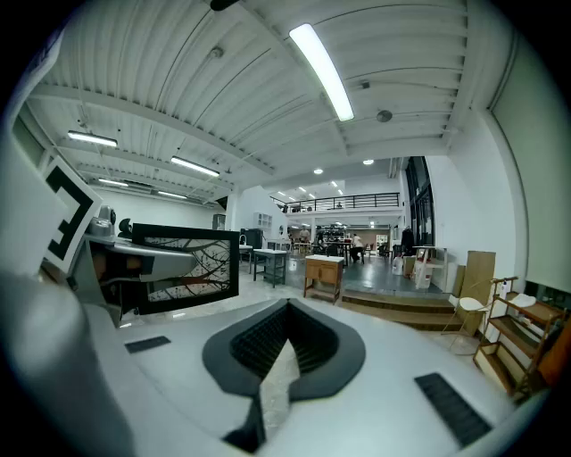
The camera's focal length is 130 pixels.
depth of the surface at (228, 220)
4.33 m
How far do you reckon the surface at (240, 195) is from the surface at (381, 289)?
4.48 m
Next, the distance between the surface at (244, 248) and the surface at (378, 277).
3.48 m
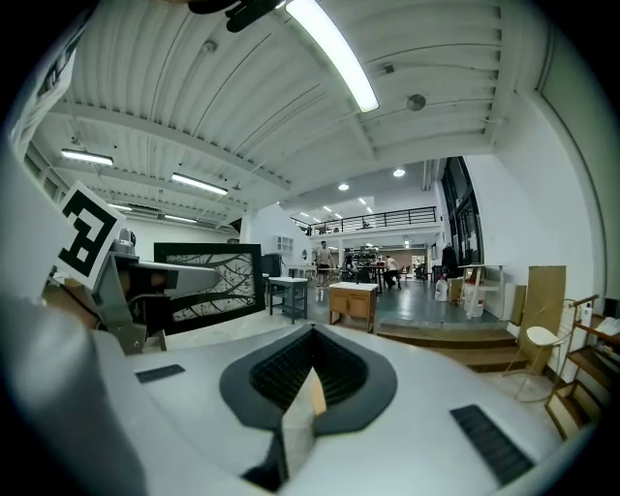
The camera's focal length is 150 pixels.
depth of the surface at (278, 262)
4.04 m
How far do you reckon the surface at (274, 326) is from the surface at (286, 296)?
0.74 m
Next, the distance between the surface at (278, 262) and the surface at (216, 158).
2.87 m
